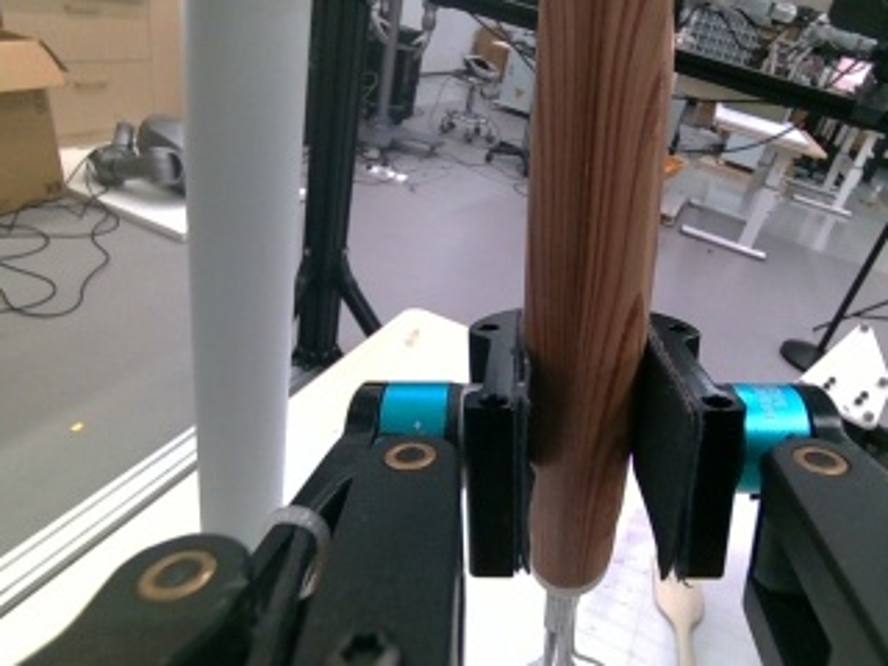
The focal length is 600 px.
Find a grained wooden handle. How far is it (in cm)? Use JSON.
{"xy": [603, 70], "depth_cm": 7.5}
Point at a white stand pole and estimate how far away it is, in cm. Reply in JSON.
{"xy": [248, 34], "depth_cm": 8.8}
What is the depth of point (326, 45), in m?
1.228
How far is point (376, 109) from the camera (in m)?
3.681
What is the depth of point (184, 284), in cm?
188.5
